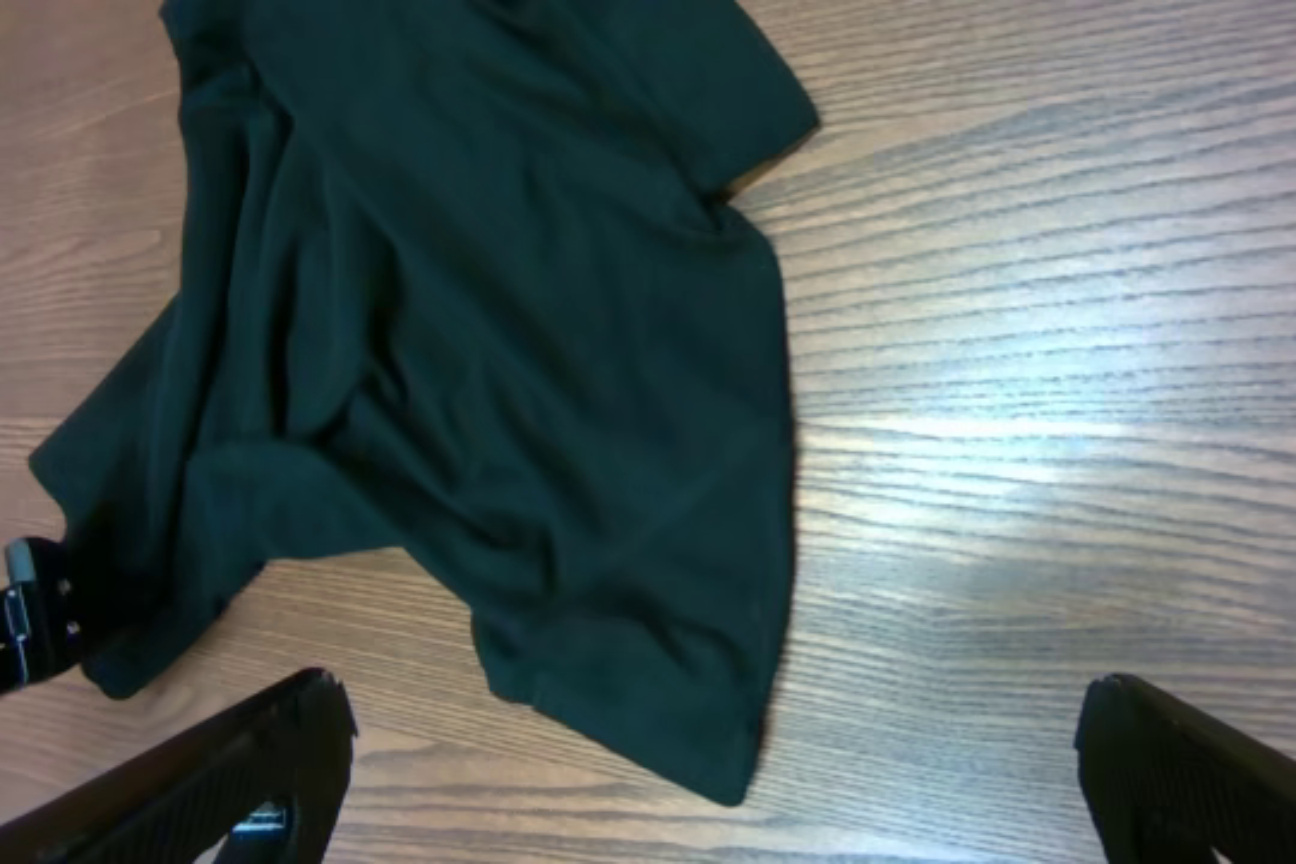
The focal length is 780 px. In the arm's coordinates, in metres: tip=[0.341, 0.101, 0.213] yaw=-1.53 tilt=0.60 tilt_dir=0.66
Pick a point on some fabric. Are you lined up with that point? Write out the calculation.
Fabric: pixel (457, 370)
Going straight down, the gripper lands at: (927, 549)
Offset right in the picture: about -0.223 m
Offset up in the picture: about 0.077 m
Picture right, in the arm's axes = (cos(yaw), sin(yaw)) = (cos(-1.53), sin(-1.53)) = (0.041, -0.999)
Picture up, in the arm's axes = (-sin(yaw), cos(yaw)) = (0.999, 0.041)
Move = offset right * picture right + offset up * picture up = -0.223 * (0.041, -0.999) + 0.077 * (0.999, 0.041) = (0.068, 0.226) m
New position = tip + move = (0.341, 0.101) + (0.068, 0.226) = (0.409, 0.327) m
Length of the move = sqrt(0.068^2 + 0.226^2) = 0.236 m
Lined up (within 0.02 m)? 0.236 >= 0.02, so no
